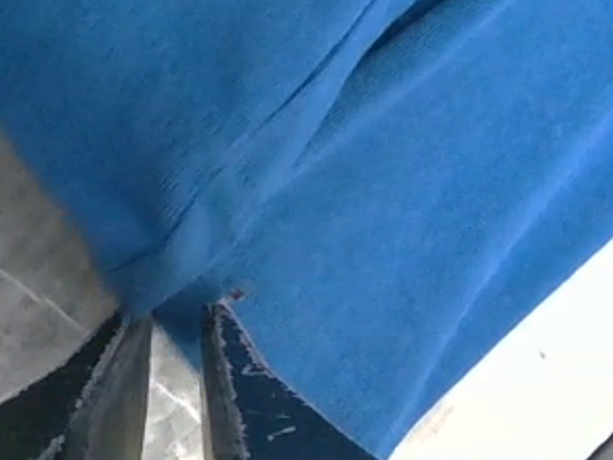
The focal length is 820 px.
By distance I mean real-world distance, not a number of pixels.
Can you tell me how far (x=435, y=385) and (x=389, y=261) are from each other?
0.150 feet

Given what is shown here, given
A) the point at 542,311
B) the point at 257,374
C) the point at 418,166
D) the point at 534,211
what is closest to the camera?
the point at 257,374

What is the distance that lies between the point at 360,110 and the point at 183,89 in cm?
3.8

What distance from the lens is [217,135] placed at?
0.134 m

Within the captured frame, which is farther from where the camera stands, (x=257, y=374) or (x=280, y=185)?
(x=280, y=185)

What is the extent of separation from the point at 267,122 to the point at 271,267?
33mm

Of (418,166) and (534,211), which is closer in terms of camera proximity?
(418,166)

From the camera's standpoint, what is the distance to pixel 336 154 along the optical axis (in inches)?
6.19

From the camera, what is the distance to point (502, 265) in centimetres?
20.9

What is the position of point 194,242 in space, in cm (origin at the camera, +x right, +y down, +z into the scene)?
(-2.0, 0.2, 14.1)

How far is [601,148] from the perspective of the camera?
8.36 inches

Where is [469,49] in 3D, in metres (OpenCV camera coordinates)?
(0.031, -0.035, 0.165)

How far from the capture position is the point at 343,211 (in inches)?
6.52

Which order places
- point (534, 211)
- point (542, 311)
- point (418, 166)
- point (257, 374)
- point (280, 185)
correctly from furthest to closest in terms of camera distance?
point (542, 311)
point (534, 211)
point (418, 166)
point (280, 185)
point (257, 374)

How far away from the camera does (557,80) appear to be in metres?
0.187

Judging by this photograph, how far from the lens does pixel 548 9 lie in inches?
6.89

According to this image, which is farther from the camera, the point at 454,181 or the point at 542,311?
the point at 542,311

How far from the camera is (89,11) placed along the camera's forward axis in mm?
115

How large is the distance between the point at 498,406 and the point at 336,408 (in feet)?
0.265

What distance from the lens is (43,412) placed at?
8.9cm

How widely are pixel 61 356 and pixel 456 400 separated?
12.9 cm

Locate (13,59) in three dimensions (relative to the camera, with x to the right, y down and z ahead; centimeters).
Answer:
(-4.2, -2.4, 11.3)

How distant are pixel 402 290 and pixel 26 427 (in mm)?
114
